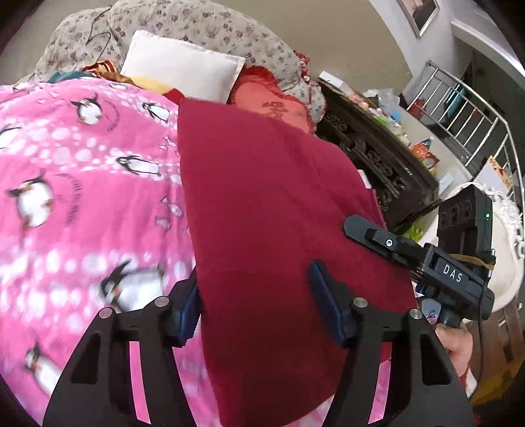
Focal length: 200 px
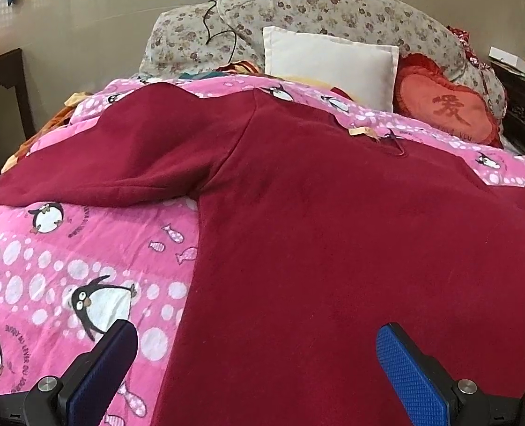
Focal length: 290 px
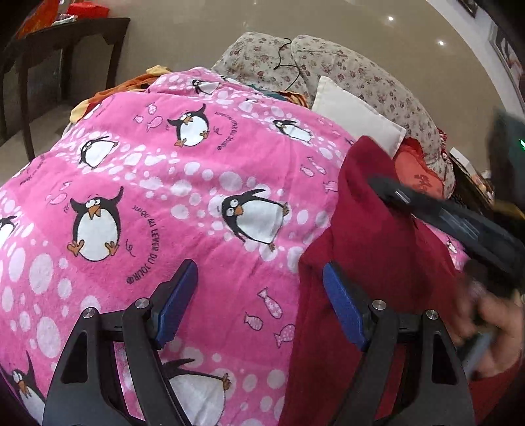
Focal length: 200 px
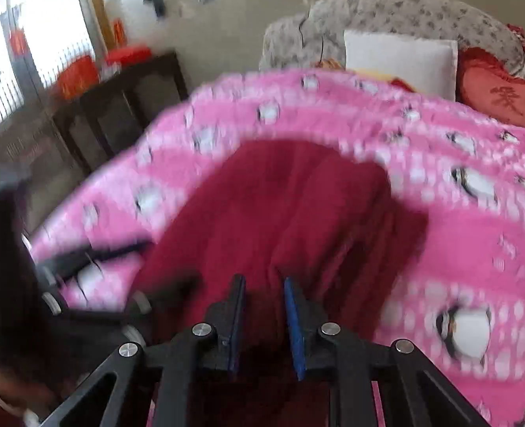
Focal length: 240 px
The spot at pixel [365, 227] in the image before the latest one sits 0.142 metres from the camera.
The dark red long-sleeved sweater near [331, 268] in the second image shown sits 0.210 metres from the camera.
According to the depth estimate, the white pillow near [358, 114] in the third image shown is 0.596 metres from the camera.
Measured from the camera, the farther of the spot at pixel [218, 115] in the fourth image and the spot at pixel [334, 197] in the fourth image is the spot at pixel [218, 115] in the fourth image.
